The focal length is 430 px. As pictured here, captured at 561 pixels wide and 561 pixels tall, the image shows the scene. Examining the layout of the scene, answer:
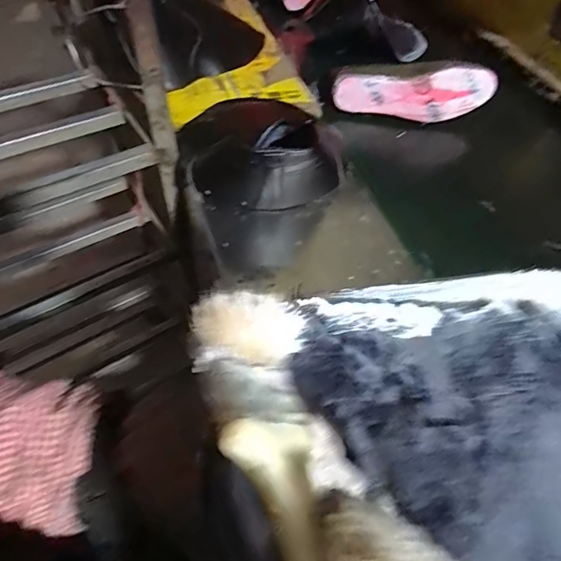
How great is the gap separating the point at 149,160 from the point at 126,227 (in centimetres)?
23.5

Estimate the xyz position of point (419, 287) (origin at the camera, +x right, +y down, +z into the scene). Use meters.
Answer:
(0.059, 0.003, 0.181)

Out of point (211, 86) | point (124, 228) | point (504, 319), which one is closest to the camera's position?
point (504, 319)

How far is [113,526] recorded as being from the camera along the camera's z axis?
270mm

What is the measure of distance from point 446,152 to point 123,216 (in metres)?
0.590

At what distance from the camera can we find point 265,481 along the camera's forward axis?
12.9 centimetres

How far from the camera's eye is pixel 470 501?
20.5 centimetres

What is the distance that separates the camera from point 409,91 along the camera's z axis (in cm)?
67.6

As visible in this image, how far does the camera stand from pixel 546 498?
183mm

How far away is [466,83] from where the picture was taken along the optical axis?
67.8 cm

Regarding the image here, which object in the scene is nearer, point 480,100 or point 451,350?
point 451,350

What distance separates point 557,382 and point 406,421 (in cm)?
7.3

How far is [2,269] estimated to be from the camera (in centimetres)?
67.3

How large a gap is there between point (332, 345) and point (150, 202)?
0.615 meters

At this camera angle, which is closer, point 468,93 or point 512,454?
point 512,454

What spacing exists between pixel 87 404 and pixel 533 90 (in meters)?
0.883

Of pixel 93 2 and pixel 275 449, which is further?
pixel 93 2

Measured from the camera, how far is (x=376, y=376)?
211 mm

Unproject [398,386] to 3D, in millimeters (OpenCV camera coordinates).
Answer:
(58, 51, 208)

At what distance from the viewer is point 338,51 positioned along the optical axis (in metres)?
0.854

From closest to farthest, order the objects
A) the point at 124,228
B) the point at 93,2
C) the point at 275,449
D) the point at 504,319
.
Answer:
1. the point at 275,449
2. the point at 504,319
3. the point at 93,2
4. the point at 124,228

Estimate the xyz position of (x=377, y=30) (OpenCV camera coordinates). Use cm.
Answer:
(18.2, -47.2, 80.7)

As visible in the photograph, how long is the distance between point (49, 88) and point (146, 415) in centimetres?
56.2
